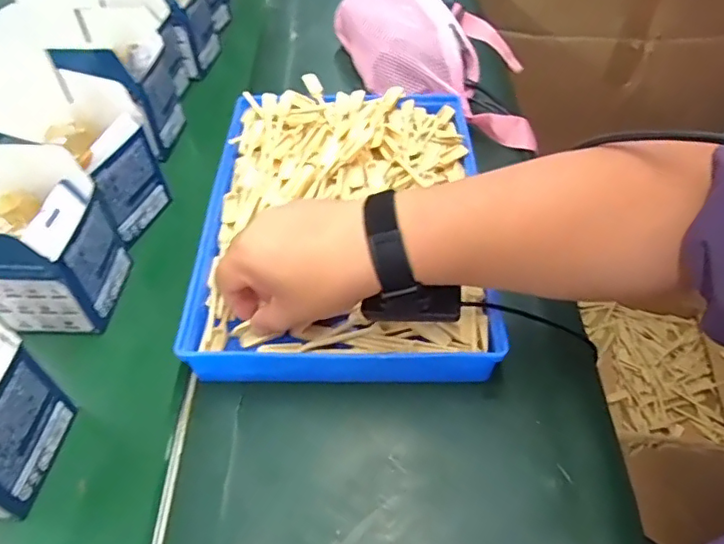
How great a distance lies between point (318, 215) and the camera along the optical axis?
1.174ft

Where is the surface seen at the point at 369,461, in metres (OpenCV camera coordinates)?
(0.005, 0.128, 0.379)

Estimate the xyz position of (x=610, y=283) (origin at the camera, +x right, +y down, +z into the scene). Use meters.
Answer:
(0.153, 0.007, 0.346)

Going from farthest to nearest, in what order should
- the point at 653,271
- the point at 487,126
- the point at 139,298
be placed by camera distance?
the point at 487,126 > the point at 139,298 > the point at 653,271

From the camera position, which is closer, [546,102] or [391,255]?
[391,255]

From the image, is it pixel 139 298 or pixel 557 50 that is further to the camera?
pixel 557 50

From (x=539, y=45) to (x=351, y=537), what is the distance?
0.902 m

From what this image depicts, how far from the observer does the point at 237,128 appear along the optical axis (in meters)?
0.558

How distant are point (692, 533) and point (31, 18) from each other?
791 millimetres

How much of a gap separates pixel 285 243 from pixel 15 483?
0.227 m

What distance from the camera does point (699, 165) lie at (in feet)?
1.011

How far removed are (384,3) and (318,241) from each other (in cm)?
44.6

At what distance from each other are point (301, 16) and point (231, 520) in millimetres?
848

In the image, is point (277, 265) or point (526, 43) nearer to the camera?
point (277, 265)

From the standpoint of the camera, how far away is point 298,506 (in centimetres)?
36.0

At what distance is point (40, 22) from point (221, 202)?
9.76 inches

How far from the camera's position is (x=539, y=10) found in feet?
3.517

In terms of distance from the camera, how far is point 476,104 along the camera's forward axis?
1.998 feet

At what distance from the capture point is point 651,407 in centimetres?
89.5

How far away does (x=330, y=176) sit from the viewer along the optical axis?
51.4 cm

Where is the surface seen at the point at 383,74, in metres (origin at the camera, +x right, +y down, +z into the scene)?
(0.024, -0.219, 0.621)

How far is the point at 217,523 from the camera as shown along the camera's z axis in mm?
353

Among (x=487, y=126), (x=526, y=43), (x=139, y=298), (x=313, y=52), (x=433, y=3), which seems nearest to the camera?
(x=139, y=298)
